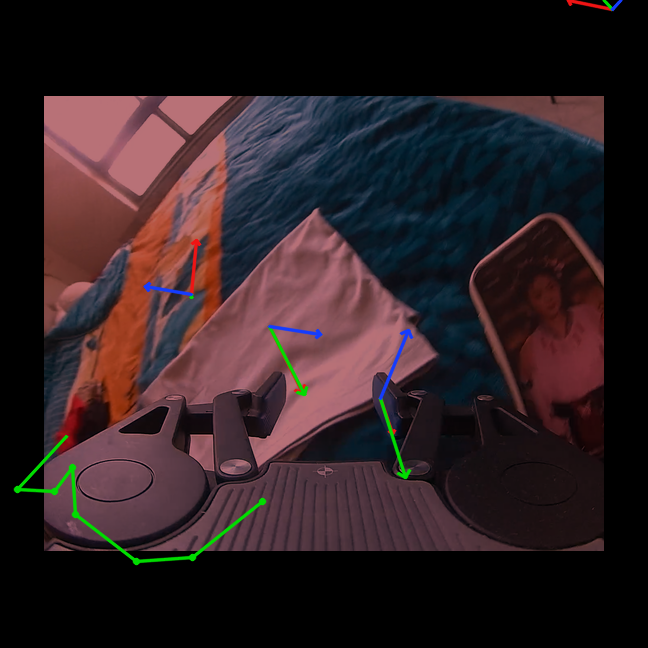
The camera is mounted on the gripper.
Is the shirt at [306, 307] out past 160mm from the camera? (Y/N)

Y.

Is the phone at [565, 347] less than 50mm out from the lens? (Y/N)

N.

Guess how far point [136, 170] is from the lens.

Point [136, 170] sits about 1885mm away.

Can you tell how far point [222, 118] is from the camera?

It's about 1728mm away.

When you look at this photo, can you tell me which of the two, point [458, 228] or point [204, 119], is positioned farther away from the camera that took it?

Point [204, 119] lies farther out.

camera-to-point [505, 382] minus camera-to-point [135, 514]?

115mm behind.

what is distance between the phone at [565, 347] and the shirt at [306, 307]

233mm

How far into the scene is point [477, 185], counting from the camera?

It's 206mm away.

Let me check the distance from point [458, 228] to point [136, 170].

About 2605mm apart.

